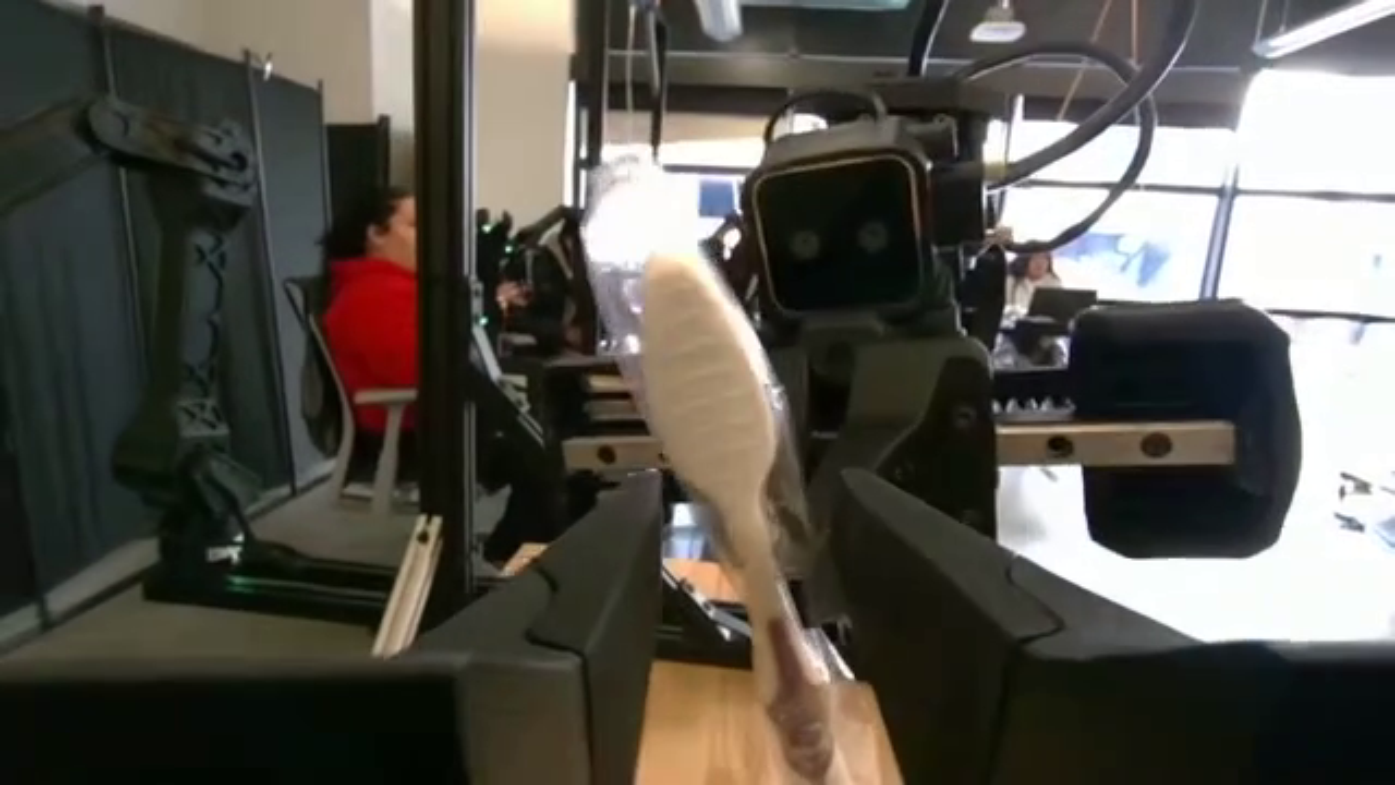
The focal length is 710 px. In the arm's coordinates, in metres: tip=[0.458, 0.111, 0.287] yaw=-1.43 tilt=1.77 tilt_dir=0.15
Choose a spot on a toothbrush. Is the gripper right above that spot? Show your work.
Toothbrush: pixel (705, 367)
Going straight down, the gripper lands at: (762, 506)
Offset right in the image: about -0.009 m
Offset up in the image: about -0.007 m (measured in the arm's xy plane; from this camera angle, the point appears above the landing spot)
Image right, in the arm's axes = (cos(yaw), sin(yaw)) = (cos(-1.43), sin(-1.43)) = (0.140, -0.990)
Image up, in the arm's axes = (-sin(yaw), cos(yaw)) = (0.990, 0.140)
Move = offset right * image right + offset up * image up = -0.009 * (0.140, -0.990) + (-0.007) * (0.990, 0.140) = (-0.008, 0.008) m
Target = tip + move = (0.458, 0.111) + (-0.008, 0.008) = (0.450, 0.119) m
Length of the move = sqrt((-0.008)^2 + 0.008^2) = 0.011 m
Lined up (within 0.02 m)? 0.011 < 0.02, so yes
